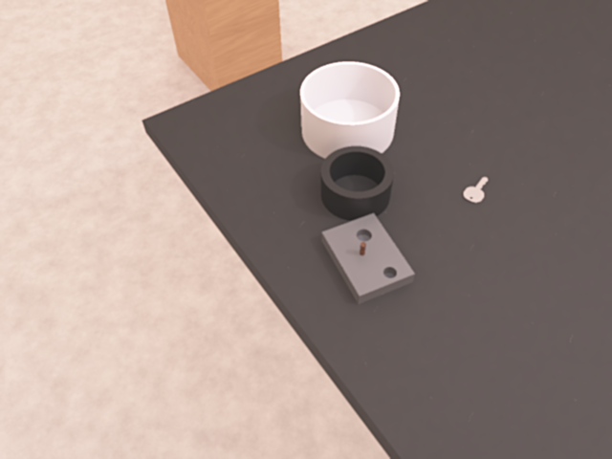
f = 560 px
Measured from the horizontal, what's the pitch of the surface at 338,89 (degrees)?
90 deg.
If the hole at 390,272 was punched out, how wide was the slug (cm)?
1.7 cm.
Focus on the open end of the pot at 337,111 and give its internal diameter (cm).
13.6 cm.
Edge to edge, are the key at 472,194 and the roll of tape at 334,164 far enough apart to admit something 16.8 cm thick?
No.
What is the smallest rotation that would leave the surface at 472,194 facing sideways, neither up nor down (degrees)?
89 deg.
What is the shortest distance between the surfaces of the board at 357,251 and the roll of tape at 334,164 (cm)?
0.5 cm.
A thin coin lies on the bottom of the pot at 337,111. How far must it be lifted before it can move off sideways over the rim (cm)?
6.9 cm.
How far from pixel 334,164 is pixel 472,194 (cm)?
20.1 cm.
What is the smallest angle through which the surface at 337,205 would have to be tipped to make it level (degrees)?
90 deg.
